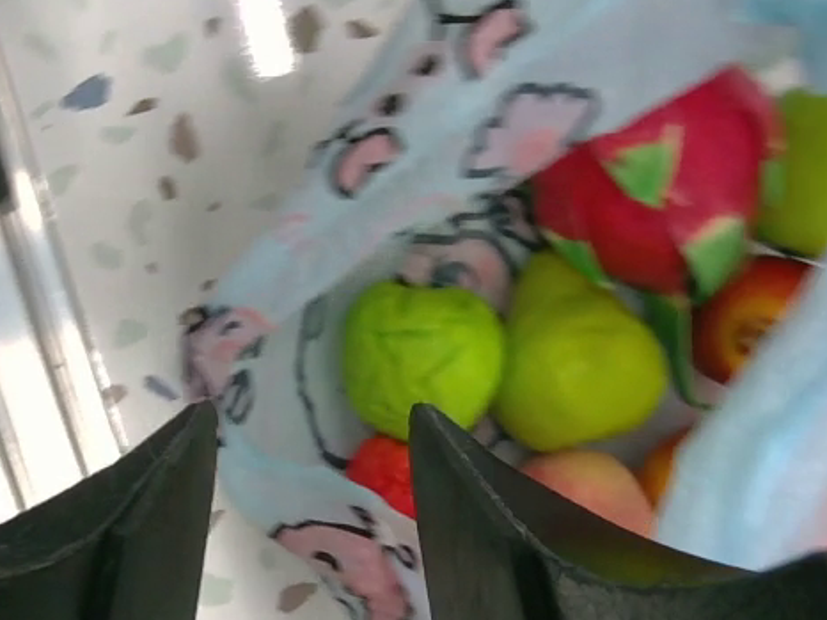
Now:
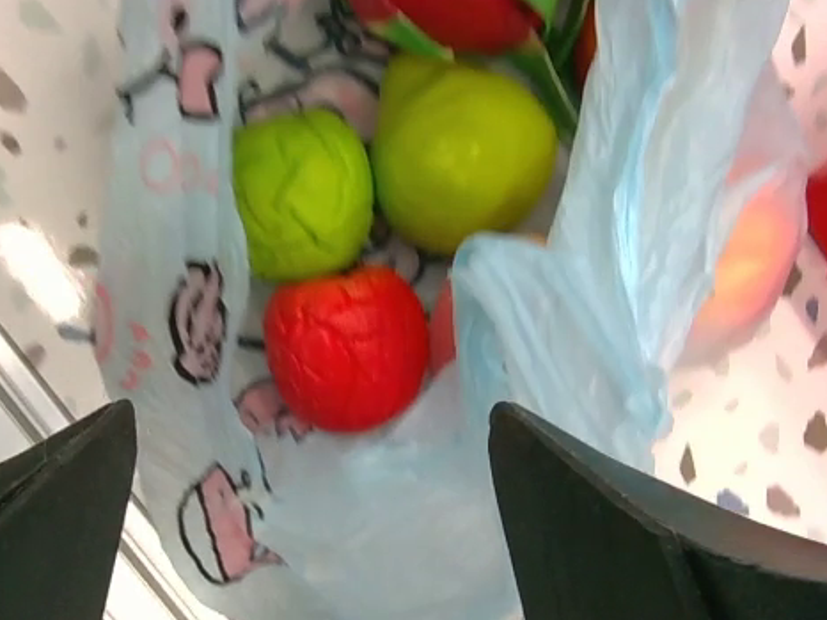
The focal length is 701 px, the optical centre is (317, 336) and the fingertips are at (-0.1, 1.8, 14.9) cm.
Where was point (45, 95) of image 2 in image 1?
[217, 156]
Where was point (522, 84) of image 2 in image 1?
[647, 321]
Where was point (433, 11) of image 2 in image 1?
[616, 253]
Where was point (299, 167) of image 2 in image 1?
[455, 357]
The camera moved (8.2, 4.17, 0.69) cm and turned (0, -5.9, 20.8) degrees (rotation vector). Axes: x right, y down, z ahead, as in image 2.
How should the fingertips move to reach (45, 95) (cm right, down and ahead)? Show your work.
In image 1: (217, 156)
Lens distortion: small
With the camera's turn undone = (217, 156) rotated by (0, 5.9, -20.8) degrees = (232, 192)
Parallax in x = 232 - 45 = 187 px
Pixels from centre = 232 - 317 = -85 px
Depth = (focal length × move right - pixels from centre × move ahead) / parallax = (701 × 8.2 - (-85) × 0.69) / 187 = (5748.2 - (-58.65)) / 187 = 5806.85 / 187 = 31.1 cm
Right of the camera ≈ -12.2 cm
Down from the camera ≈ -10.8 cm
From the fingertips = (right, down, depth) - fingertips = (-12.2, -10.8, 31.1) - (-0.1, 1.8, 14.9) = (-12.1, -12.6, 16.2) cm
Between the fingers? no
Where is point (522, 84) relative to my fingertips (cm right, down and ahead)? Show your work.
In image 1: (647, 321)
Lens distortion: small
With the camera's turn undone = (647, 321) rotated by (0, 5.9, -20.8) degrees = (709, 184)
Parallax in x = 709 - 522 = 187 px
Pixels from centre = 709 - 317 = 392 px
Depth = (focal length × move right - pixels from centre × move ahead) / parallax = (701 × 8.2 - 392 × 0.69) / 187 = (5748.2 - 270.48) / 187 = 5477.72 / 187 = 29.3 cm
Right of the camera = (x - centre x) × depth / focal length = (522 - 317) × 29.3 / 701 = 8.6 cm
Down from the camera = (y - centre y) × depth / focal length = (84 - 336) × 29.3 / 701 = -10.5 cm
From the fingertips = (right, down, depth) - fingertips = (8.6, -10.5, 29.3) - (-0.1, 1.8, 14.9) = (8.7, -12.3, 14.4) cm
Between the fingers? no
